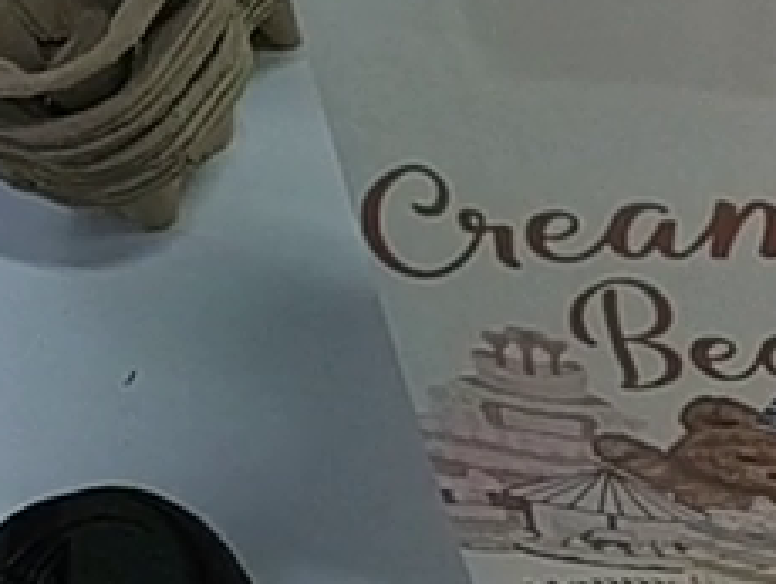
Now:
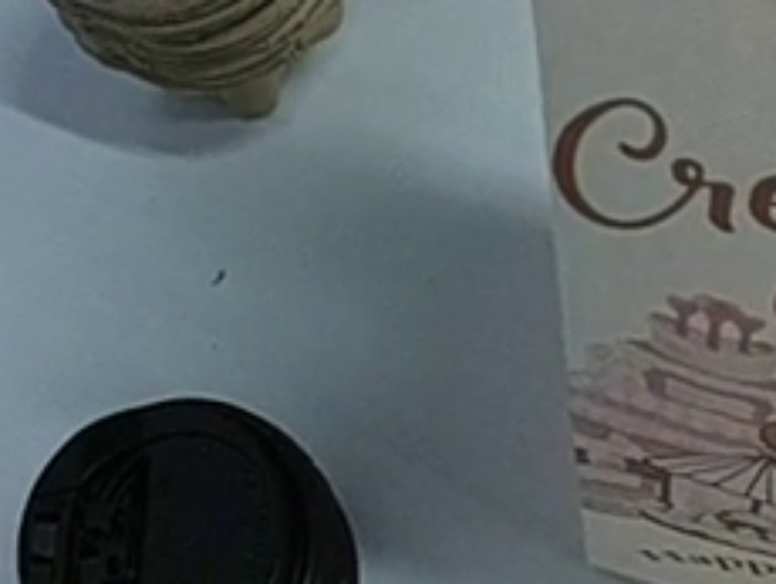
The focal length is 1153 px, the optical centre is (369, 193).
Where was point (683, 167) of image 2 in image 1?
[467, 216]
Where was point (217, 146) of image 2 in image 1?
[124, 257]
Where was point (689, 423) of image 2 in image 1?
[531, 449]
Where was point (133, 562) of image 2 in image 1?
out of view
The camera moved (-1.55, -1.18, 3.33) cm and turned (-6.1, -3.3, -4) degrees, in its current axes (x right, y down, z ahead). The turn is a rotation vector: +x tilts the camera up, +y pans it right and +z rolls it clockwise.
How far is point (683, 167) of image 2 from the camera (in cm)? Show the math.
Same point in image 1: (467, 216)
Lens distortion: too large to triangulate
Depth by eye ≈ 15.2 cm
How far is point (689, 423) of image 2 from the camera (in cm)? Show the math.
Same point in image 1: (531, 449)
Lens distortion: too large to triangulate
Depth by eye ≈ 20.8 cm
